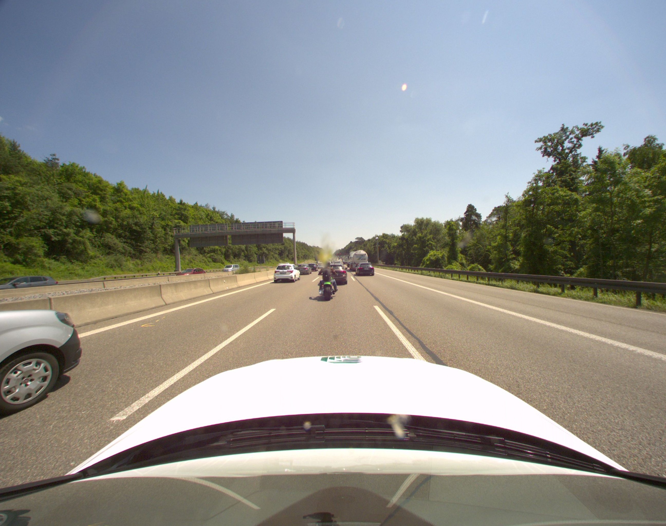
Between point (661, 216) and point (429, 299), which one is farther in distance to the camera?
point (661, 216)

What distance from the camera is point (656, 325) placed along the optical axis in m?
5.61

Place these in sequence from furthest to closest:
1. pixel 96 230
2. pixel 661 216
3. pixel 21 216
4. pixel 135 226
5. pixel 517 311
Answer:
pixel 135 226 → pixel 96 230 → pixel 21 216 → pixel 661 216 → pixel 517 311

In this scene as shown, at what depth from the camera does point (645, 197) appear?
1721 centimetres

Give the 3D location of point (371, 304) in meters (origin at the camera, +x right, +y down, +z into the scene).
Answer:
(1.22, 1.53, 8.88)

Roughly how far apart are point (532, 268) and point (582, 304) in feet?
67.6

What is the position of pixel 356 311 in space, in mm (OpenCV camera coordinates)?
(586, 1552, 7871)

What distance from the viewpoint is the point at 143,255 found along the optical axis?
4613cm

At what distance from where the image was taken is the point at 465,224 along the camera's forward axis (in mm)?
77555

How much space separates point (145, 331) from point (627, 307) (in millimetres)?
13572

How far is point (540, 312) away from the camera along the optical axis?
23.5ft

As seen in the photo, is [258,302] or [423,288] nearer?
[258,302]

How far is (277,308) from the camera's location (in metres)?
8.57

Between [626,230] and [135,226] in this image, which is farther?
[135,226]

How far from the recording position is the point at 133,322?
6794mm

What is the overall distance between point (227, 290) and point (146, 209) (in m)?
49.8

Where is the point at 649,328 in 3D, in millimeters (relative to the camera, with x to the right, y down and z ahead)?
(6617, 1409, 5281)

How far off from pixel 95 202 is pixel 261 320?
46.7m

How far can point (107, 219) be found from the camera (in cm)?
3771

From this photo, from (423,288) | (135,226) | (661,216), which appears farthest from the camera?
(135,226)

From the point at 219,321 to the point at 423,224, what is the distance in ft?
212

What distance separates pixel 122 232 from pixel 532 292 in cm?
5316

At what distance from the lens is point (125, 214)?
41.1 m
